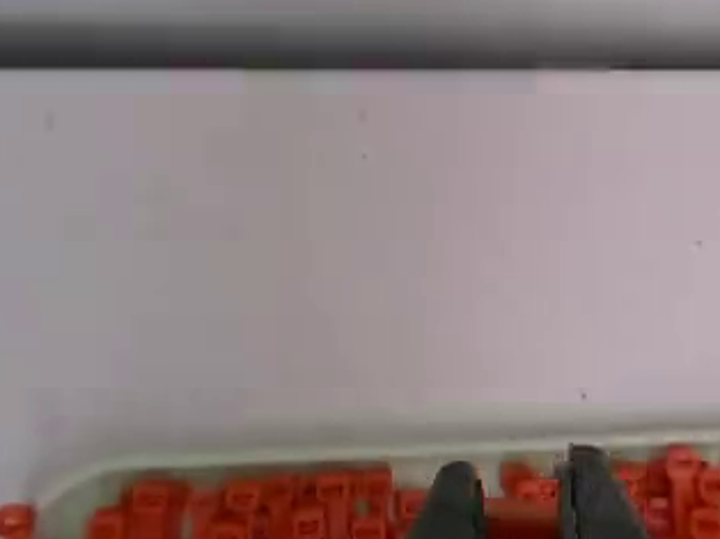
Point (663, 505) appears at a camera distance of 26.8cm.
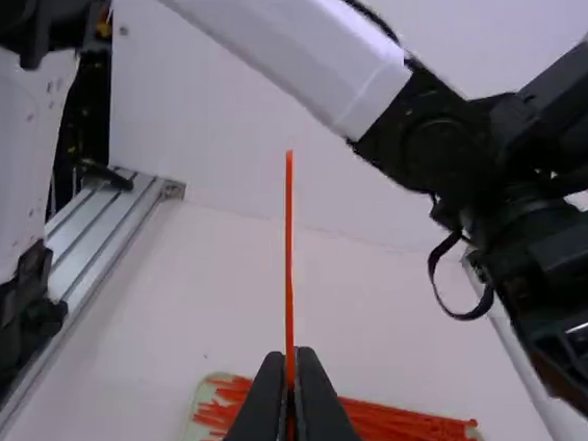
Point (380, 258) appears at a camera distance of 84.1cm.
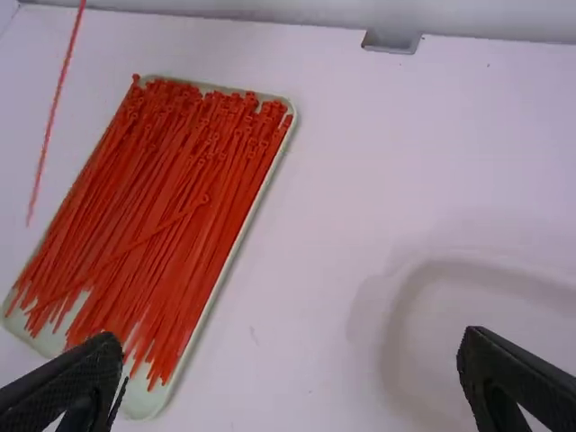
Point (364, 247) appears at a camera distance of 33.9cm.
